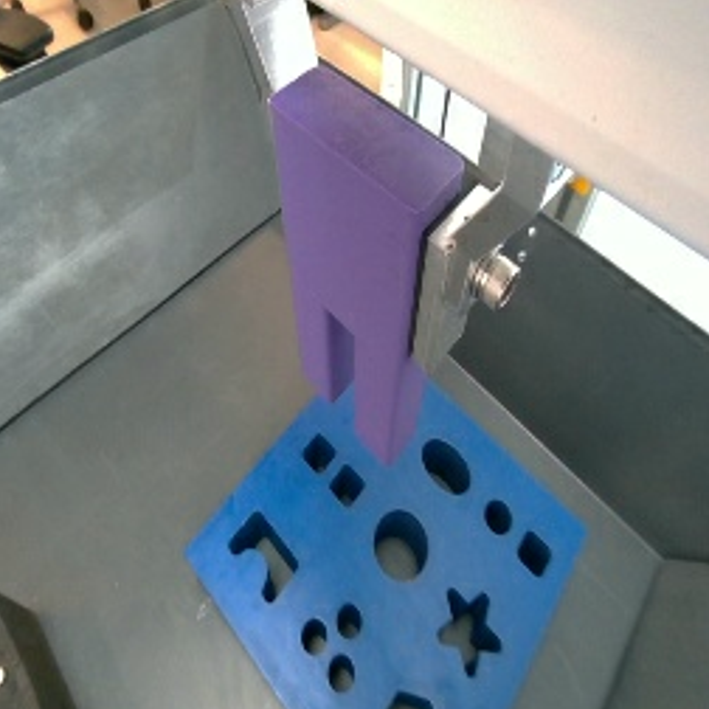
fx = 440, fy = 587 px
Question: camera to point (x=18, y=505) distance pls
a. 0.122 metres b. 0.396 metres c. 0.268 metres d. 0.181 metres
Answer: b

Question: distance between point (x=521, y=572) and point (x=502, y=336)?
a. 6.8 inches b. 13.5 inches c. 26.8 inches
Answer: a

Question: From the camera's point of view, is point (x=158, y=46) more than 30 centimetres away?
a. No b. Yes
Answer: b

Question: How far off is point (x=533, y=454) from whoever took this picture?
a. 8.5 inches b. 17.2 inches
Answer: b

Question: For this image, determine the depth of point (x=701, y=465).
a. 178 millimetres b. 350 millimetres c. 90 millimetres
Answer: b

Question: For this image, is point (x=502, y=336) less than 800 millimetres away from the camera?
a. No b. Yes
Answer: b

